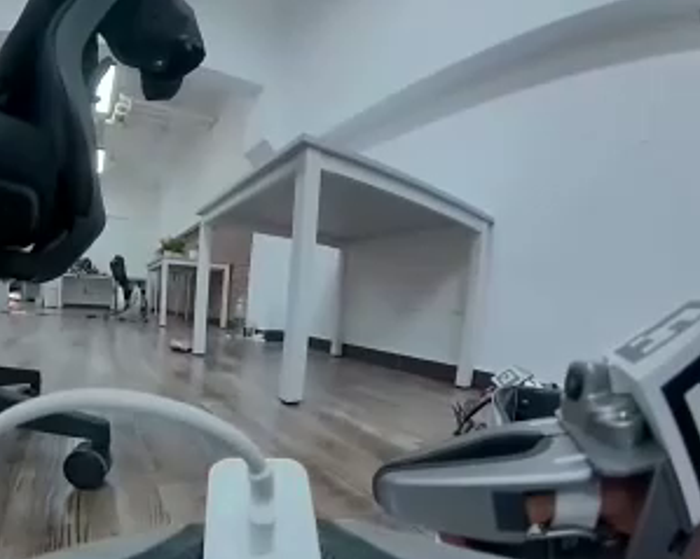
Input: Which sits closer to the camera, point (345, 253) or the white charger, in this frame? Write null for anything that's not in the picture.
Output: That's the white charger.
